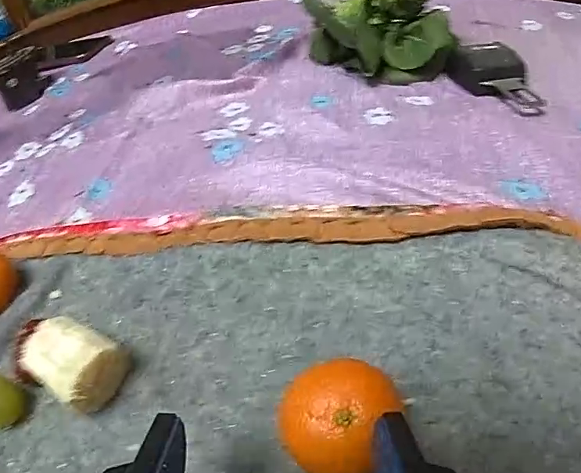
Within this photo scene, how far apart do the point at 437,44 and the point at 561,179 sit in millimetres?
148

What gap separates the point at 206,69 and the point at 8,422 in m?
0.364

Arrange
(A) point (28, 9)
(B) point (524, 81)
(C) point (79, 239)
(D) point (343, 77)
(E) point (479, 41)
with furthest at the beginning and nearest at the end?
(A) point (28, 9), (E) point (479, 41), (D) point (343, 77), (B) point (524, 81), (C) point (79, 239)

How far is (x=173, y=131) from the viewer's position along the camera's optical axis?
0.334 meters

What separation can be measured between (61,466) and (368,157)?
21.5 centimetres

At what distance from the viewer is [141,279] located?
21.4 centimetres

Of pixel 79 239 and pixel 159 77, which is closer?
pixel 79 239

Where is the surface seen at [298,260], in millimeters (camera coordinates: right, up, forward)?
(3, -10, 205)

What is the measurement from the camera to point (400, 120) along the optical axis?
29.7cm

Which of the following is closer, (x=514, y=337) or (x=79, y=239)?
(x=514, y=337)

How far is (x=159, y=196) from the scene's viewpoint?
10.64 inches

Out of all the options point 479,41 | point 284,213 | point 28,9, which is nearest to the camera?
point 284,213

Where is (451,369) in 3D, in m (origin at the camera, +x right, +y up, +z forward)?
(0.056, -0.044, 0.155)

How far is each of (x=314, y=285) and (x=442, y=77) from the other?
231 mm

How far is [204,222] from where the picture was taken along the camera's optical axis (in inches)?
9.10

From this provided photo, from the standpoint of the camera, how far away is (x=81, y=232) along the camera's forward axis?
247mm

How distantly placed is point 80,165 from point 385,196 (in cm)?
22.8

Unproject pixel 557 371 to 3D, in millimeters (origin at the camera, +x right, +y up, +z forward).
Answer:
(94, -44, 144)

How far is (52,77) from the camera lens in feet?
1.723

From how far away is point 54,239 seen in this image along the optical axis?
248mm

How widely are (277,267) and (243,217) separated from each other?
0.035 m

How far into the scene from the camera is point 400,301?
0.593 feet

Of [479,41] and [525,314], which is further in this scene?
[479,41]
